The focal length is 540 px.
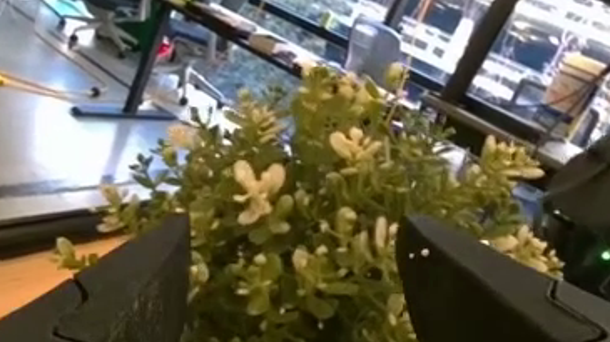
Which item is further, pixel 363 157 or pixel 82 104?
pixel 82 104

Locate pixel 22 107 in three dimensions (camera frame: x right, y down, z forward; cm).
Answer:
(-163.2, -36.5, 295.0)

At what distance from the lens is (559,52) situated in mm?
3268

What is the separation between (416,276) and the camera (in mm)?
103

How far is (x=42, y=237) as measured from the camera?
387 millimetres

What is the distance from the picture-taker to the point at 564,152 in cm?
121.5

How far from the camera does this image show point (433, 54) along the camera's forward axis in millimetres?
3599

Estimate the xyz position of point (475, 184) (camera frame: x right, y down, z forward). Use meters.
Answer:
(0.052, 0.004, 0.174)

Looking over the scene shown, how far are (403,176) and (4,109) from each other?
10.414 ft

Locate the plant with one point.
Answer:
(310, 224)

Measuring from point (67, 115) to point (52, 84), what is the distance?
45.1cm

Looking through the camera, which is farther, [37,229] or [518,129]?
[518,129]

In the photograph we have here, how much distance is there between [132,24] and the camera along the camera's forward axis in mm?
4346

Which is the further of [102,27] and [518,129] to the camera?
[102,27]

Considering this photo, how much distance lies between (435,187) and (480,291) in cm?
9.5

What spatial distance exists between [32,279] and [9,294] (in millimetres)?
24

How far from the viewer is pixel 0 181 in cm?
222.3

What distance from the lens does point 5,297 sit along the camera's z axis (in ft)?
1.06
